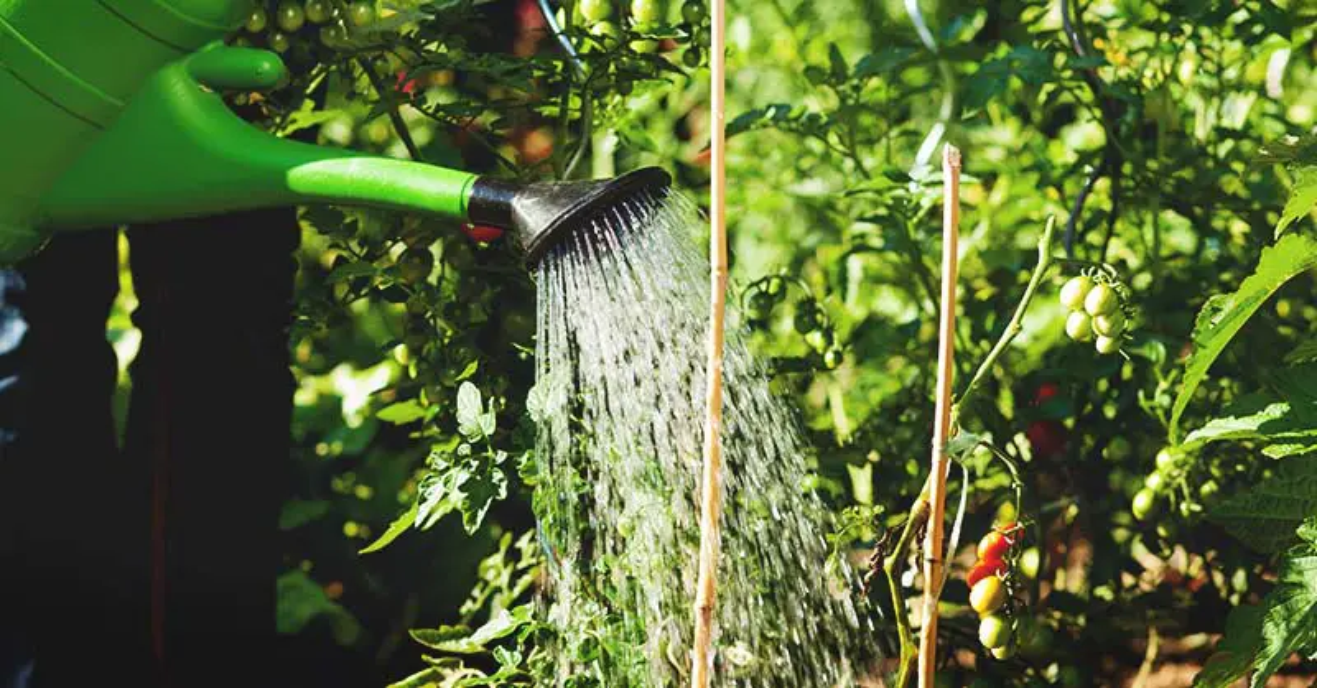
Q: Compare the depth of the black sprinkler head and the point at <58, 305>. Which is farther?
(A) the black sprinkler head
(B) the point at <58, 305>
A: (B) the point at <58, 305>
Q: From this vantage point, how far off is the green leaf at <476, 637>?
(A) 15.67 m
(B) 3.42 m
(C) 1.60 m
(D) 7.32 m
A: (C) 1.60 m
Q: What's the depth to the plant stem at <1014, 318>?
(A) 0.68 m
(B) 0.33 m
(C) 1.39 m
A: (C) 1.39 m
Q: From this vantage point, how far off is the watering can handle?
(A) 1.55 m
(B) 2.61 m
A: (A) 1.55 m
Q: Quick one: depth of the green plastic nozzle?
(A) 0.80 m
(B) 0.41 m
(C) 1.55 m
(D) 2.99 m
A: (C) 1.55 m
